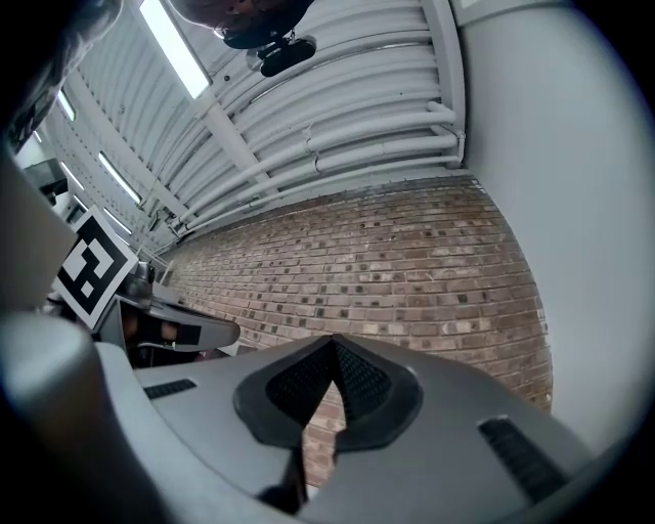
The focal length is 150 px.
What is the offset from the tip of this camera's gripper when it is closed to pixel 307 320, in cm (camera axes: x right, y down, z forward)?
(-10.7, 23.8, 59.9)

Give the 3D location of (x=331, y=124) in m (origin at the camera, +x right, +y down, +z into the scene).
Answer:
(-0.004, -1.154, 1.072)

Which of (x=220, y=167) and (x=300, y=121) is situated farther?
(x=220, y=167)

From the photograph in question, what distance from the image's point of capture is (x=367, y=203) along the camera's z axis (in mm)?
1027

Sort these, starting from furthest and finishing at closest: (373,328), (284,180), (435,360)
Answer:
1. (284,180)
2. (373,328)
3. (435,360)

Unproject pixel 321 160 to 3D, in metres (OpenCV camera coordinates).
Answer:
(-0.070, -0.720, 1.005)

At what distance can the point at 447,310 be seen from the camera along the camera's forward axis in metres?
0.52

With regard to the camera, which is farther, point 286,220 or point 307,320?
point 286,220

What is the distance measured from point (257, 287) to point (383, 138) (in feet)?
4.78

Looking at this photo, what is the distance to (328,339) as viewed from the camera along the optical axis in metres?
0.10

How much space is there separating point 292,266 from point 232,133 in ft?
4.49

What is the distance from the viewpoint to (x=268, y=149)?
4.257 feet

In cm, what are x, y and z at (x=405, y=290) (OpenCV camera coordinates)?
(32.0, 13.0, 62.6)

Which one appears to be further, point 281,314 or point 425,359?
point 281,314

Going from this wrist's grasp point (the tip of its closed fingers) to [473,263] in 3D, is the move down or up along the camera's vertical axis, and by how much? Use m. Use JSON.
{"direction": "up", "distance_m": 0.037}

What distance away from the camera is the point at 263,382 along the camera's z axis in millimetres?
46

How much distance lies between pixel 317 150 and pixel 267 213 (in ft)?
2.61

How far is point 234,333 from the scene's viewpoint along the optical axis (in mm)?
146

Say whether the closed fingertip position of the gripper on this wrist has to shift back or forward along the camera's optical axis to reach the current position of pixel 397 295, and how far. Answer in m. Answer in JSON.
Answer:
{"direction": "forward", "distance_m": 0.521}

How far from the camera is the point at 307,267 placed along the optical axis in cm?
88.8

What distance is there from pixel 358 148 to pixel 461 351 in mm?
1214

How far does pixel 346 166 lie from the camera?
3.439 feet

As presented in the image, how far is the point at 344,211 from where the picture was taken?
106.0 centimetres

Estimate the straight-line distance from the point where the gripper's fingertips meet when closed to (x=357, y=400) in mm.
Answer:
51

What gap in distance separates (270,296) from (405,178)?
4.149 ft

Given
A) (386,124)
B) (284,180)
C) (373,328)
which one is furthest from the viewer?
(284,180)

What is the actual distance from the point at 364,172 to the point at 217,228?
80.78 inches
